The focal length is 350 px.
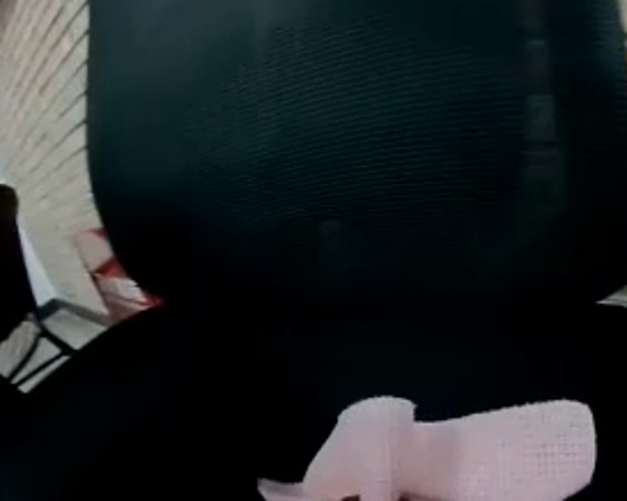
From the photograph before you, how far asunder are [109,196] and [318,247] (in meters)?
0.210

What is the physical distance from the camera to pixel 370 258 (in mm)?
243

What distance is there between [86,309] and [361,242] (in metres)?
2.007

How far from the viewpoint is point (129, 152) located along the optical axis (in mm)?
291

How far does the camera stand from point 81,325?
74.23 inches

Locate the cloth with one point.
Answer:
(437, 451)

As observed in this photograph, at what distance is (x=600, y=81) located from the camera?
5.95 inches

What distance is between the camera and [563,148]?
0.572 ft

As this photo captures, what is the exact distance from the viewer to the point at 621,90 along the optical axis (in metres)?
0.146

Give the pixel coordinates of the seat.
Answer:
(184, 403)

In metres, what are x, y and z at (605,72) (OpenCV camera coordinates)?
(0.155, -0.109, 0.148)

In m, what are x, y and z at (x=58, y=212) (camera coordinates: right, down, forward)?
(-1.070, -0.193, 1.351)

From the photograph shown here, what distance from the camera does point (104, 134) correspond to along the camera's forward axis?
11.71 inches

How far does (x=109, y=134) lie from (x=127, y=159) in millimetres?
32

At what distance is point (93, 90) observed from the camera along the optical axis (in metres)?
0.293
